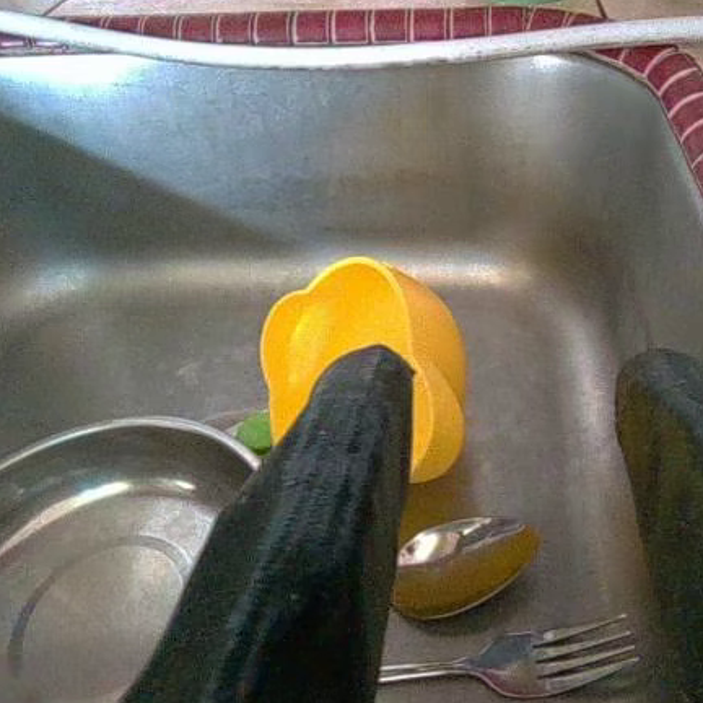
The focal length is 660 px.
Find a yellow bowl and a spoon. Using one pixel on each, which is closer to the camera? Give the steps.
Yellow bowl: pixel (345, 308), depth ≈ 32.2 cm
Spoon: pixel (462, 552), depth ≈ 26.1 cm
Depths: 26.1 < 32.2
Closer: spoon
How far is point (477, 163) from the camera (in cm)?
34.7
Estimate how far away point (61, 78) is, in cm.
32.8
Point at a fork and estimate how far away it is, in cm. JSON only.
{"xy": [524, 661], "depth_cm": 25.5}
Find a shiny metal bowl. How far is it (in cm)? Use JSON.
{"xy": [72, 562], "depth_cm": 28.6}
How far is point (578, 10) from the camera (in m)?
0.325
